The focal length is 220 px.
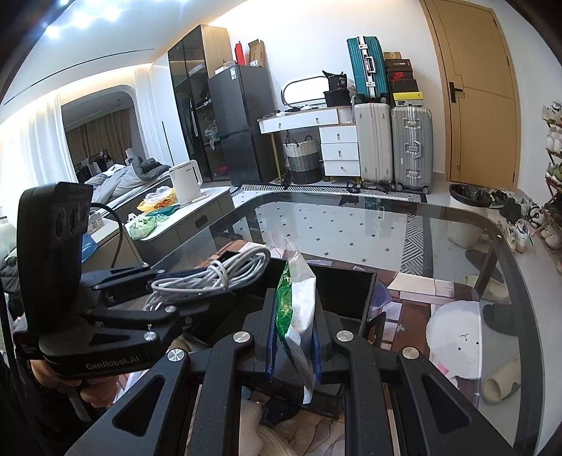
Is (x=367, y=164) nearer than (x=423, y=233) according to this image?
No

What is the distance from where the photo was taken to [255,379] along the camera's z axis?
0.065 metres

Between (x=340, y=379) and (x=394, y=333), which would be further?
(x=394, y=333)

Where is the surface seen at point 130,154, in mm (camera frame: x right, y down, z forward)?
(-3064, -1683, 2993)

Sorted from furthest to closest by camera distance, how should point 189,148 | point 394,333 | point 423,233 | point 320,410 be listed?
point 189,148 → point 423,233 → point 394,333 → point 320,410

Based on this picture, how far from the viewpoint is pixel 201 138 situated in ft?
8.152

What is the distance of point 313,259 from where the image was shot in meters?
0.337

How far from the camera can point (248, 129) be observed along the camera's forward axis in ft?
6.611

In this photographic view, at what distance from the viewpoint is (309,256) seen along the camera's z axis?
345 millimetres

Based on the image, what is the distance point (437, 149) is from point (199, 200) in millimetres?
2166

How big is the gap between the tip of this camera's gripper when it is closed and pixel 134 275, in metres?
0.139

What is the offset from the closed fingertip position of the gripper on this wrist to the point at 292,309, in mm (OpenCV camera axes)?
(-1, -6, -32)

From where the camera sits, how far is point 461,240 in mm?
319

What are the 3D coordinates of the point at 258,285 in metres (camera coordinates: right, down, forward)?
(-0.040, 0.051, 0.260)

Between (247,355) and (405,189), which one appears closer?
(247,355)

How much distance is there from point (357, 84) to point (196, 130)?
6.968 ft

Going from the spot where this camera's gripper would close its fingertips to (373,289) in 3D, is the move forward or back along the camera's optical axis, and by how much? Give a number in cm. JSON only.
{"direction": "forward", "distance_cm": 4.0}

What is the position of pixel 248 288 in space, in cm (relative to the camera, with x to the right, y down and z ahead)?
(-5.5, 5.8, 27.0)

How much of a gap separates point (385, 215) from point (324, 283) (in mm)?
315

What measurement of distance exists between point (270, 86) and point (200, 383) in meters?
2.748

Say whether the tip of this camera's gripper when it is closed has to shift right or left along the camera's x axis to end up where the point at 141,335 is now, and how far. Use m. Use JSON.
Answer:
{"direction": "left", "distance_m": 0.077}

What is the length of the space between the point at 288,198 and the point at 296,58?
217.9 cm

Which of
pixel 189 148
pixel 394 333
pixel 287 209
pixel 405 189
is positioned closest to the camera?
pixel 394 333

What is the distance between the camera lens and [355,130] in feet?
5.240

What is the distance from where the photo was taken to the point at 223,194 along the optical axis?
1.120m

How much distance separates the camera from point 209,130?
2.369m

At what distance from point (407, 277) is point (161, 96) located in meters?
3.719
